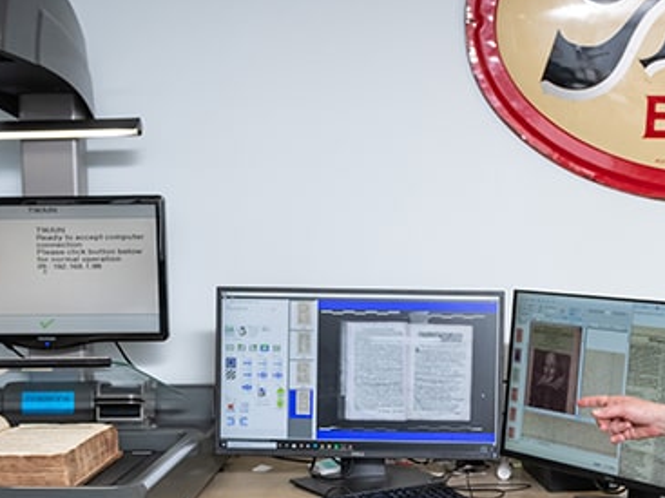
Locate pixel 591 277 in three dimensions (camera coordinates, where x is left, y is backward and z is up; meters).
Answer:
(-0.66, -2.34, -0.07)

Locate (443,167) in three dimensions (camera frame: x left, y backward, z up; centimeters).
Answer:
(-28, -235, 20)

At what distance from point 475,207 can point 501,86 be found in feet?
0.97

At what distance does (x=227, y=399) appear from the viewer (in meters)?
2.06

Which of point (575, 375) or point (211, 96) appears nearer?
point (575, 375)

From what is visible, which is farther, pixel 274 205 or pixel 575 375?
pixel 274 205

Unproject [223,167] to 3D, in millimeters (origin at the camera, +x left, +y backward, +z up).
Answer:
(261, -2364, 193)

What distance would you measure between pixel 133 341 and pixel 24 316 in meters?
0.24

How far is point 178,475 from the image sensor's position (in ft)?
5.72

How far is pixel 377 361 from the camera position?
79.5 inches

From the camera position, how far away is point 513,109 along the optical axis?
7.59ft

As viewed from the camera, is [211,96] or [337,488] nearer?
[337,488]

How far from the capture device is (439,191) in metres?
2.35

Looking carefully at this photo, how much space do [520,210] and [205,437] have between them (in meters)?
0.95

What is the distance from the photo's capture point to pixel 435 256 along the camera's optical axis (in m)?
2.36

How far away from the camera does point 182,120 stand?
7.77ft

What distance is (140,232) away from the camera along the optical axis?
2.15 metres

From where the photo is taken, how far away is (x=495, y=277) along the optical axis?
2.35 metres

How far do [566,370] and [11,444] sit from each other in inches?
41.5

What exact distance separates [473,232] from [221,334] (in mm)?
698

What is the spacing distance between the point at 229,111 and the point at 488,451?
104 centimetres
